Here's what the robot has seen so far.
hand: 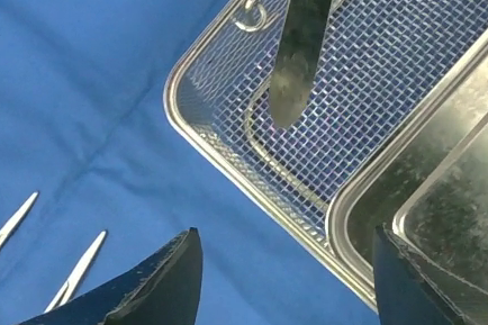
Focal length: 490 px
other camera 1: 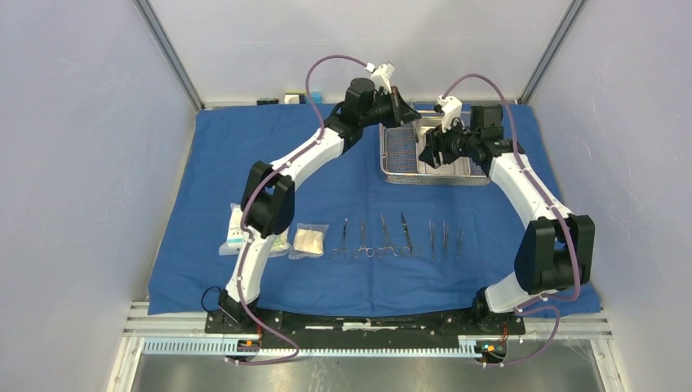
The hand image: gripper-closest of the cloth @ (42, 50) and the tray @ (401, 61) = tray
